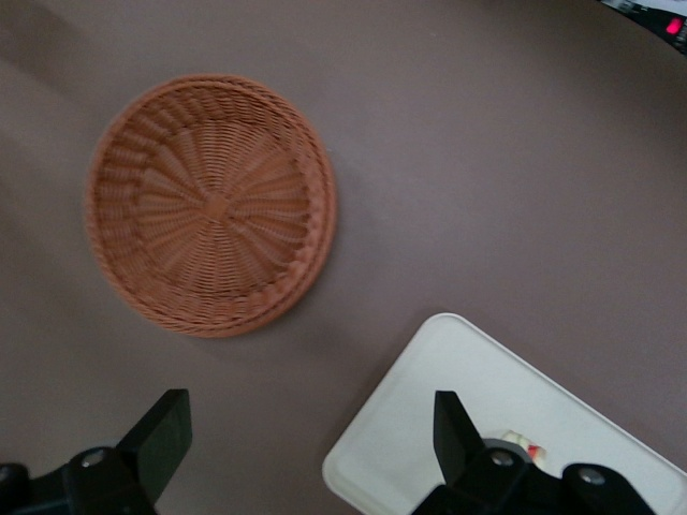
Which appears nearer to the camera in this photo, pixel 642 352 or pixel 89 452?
pixel 89 452

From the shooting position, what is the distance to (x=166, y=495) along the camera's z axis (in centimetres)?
53.4

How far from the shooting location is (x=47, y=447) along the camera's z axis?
546 mm

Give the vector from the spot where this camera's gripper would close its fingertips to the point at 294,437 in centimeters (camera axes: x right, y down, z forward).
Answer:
(-5.3, 16.5, 35.4)

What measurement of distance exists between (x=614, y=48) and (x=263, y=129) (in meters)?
0.415

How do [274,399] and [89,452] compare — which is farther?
[274,399]

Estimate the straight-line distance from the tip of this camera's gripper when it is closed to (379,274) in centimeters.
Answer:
34.6

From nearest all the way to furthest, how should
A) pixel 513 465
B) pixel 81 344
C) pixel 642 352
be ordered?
1. pixel 513 465
2. pixel 642 352
3. pixel 81 344

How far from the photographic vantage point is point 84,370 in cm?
53.9

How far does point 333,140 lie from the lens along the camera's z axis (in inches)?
19.80

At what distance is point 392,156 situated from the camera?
498 millimetres

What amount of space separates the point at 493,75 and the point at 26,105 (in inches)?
23.17

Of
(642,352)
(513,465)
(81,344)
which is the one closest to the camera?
(513,465)

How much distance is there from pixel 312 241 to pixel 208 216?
5.42 inches

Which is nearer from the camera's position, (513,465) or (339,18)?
(513,465)

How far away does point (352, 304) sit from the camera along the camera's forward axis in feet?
1.664

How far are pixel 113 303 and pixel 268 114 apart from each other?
1.026 feet

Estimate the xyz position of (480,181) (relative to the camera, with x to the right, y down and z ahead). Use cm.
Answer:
(15.8, -9.6, 49.1)

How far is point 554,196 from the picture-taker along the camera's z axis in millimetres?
485

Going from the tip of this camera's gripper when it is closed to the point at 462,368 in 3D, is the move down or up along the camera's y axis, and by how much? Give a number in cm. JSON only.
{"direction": "down", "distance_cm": 7.4}

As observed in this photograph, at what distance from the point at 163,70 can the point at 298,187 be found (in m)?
0.232

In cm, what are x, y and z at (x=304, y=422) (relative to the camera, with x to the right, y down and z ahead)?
(-5.2, 19.8, 51.6)

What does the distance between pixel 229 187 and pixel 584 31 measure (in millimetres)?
452

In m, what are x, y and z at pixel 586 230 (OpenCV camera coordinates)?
(0.280, -0.038, 0.483)

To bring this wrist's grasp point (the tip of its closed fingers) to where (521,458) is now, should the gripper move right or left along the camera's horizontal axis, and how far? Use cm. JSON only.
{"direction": "right", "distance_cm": 5.7}

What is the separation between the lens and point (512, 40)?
483mm

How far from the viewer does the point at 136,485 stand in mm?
89
